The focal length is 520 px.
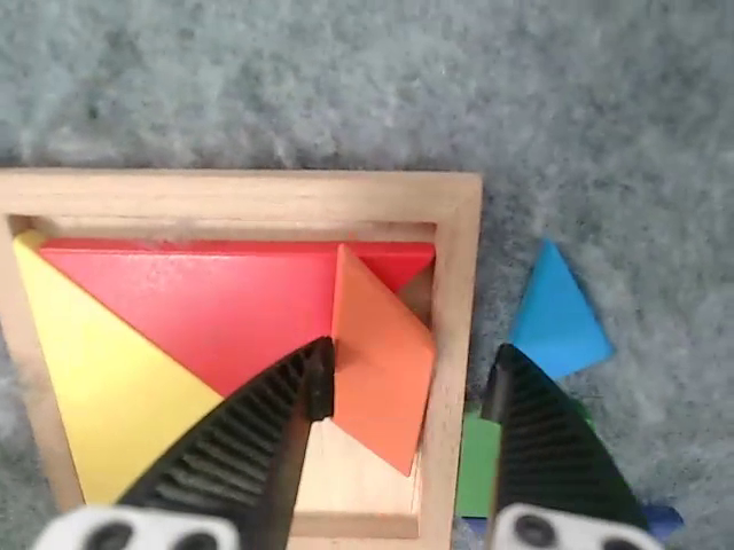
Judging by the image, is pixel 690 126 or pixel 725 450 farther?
pixel 725 450

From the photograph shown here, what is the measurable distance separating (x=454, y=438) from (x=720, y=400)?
0.076 metres

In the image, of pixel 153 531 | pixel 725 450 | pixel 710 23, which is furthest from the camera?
pixel 725 450

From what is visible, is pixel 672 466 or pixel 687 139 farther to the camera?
pixel 672 466

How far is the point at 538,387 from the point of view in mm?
107

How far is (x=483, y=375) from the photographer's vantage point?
15.0cm

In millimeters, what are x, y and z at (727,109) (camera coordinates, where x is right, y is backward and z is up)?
(84, -119, 37)

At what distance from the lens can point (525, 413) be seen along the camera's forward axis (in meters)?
0.100

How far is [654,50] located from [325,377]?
0.103 meters

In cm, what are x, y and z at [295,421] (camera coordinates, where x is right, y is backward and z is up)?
(-1.3, -10.1, -2.9)

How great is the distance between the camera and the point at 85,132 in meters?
0.130

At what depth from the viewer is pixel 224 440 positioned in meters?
0.092

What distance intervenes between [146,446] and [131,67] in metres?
0.106

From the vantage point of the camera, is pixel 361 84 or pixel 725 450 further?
pixel 725 450

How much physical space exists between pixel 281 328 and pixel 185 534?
6.8 cm

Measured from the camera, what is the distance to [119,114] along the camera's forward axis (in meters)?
0.128

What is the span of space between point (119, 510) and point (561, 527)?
0.206 feet

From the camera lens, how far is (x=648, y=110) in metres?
0.121

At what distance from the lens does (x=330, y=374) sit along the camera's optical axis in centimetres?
11.6

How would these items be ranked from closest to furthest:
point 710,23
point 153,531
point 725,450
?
point 153,531 → point 710,23 → point 725,450

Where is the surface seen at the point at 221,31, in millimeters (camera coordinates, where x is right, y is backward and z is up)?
(-32, -120, 54)

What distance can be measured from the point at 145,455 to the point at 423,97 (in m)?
0.129

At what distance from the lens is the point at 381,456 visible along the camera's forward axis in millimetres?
150
